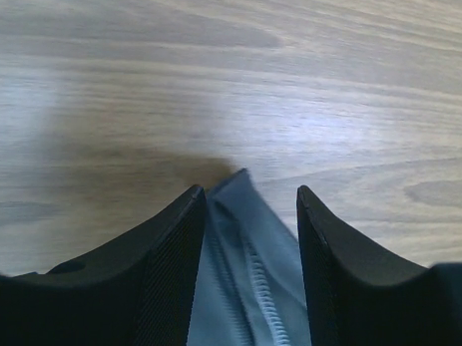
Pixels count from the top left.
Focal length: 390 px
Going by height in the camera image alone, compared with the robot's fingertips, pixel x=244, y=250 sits lower.
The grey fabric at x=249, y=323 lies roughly 7.5 centimetres from the fingertips.
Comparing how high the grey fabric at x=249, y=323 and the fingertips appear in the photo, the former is lower.
